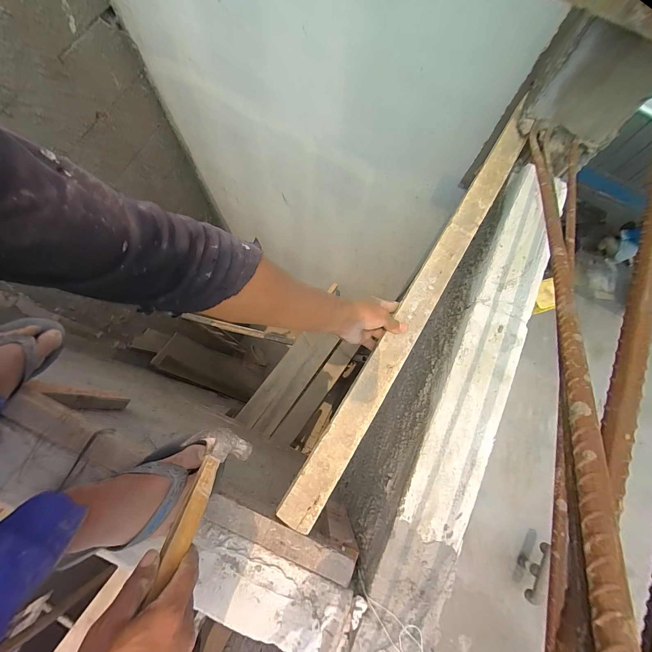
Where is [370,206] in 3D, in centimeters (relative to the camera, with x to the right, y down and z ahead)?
(18.6, -50.5, 125.1)

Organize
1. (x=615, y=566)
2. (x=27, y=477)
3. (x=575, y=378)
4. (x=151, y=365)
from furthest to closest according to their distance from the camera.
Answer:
(x=151, y=365) > (x=27, y=477) > (x=575, y=378) > (x=615, y=566)

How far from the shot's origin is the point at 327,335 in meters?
1.761

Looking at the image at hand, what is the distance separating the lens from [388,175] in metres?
1.090

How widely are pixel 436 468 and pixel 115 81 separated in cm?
159.0

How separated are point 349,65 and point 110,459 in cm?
106.0

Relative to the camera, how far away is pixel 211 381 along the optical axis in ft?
7.890

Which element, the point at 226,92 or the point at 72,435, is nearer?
the point at 72,435

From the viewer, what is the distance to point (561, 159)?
65.6 centimetres

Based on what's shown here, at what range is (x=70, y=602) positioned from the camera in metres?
1.413

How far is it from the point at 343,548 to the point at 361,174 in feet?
3.792

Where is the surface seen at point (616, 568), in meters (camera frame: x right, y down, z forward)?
(0.101, 0.085, 0.104)

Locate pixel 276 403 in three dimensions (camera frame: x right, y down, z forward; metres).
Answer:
(-0.276, 0.431, 1.657)

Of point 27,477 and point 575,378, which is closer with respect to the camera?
point 575,378

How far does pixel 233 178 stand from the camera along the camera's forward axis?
1505 millimetres

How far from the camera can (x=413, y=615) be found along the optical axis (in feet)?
1.293

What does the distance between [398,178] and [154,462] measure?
3.660ft

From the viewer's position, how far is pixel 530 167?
24.68 inches

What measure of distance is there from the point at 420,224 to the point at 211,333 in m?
1.794

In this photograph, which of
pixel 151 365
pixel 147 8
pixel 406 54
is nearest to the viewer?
pixel 406 54

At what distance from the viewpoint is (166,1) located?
2.915ft

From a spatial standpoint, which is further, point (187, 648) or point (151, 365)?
point (151, 365)

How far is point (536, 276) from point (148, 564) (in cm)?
70.2
